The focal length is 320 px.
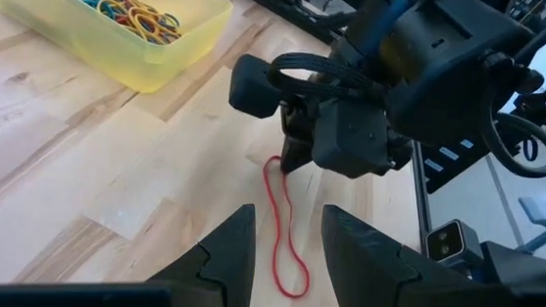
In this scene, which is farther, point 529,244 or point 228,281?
point 529,244

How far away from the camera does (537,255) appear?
119.4 centimetres

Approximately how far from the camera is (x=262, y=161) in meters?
0.349

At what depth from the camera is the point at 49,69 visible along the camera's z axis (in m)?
0.302

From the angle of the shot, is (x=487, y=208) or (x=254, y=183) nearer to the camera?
(x=254, y=183)

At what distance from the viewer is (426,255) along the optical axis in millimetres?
352

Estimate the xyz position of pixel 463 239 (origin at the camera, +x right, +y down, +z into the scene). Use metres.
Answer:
(0.193, 0.088, 0.323)

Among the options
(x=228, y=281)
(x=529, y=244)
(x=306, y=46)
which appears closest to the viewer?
(x=228, y=281)

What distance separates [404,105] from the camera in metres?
0.184

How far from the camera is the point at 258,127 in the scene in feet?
1.262

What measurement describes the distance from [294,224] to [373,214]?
116mm

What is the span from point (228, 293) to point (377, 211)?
350 millimetres

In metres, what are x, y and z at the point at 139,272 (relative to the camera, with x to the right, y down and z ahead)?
(-0.094, 0.084, 0.218)

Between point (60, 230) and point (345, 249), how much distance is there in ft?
0.700

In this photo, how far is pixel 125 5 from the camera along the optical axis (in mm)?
375

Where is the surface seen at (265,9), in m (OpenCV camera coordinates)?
(-0.016, -0.291, 0.648)

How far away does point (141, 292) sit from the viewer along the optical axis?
0.033 metres

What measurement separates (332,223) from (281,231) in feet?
0.695

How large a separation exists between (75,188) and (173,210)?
0.247 feet

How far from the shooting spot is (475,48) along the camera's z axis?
0.164m

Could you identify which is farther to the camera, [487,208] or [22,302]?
[487,208]

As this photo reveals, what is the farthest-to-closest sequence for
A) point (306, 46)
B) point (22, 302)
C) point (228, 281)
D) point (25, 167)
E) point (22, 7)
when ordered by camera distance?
point (306, 46), point (22, 7), point (25, 167), point (228, 281), point (22, 302)

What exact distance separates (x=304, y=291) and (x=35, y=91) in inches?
11.69
